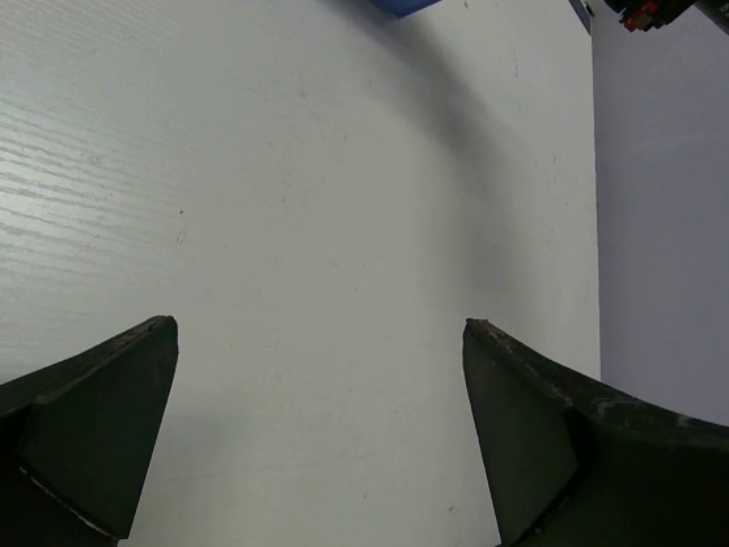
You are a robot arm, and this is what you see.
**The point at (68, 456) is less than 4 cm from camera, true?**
no

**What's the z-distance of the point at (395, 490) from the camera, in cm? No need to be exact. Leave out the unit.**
35

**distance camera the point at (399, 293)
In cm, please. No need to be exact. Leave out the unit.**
37

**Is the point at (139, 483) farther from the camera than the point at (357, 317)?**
no

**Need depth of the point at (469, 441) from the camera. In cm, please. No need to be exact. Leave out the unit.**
43

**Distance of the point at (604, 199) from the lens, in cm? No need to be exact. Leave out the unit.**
79

